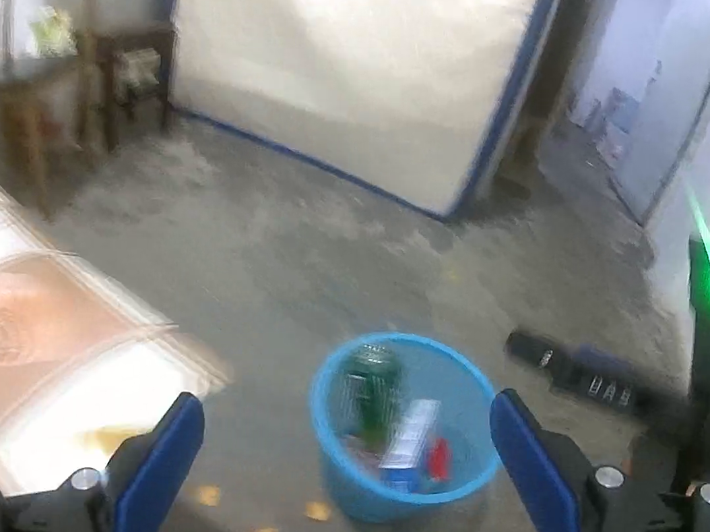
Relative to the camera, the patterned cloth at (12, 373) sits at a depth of twelve centimetres.
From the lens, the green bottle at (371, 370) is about fifty centimetres away.
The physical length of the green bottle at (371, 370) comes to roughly fourteen centimetres.
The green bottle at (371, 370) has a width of seven centimetres.
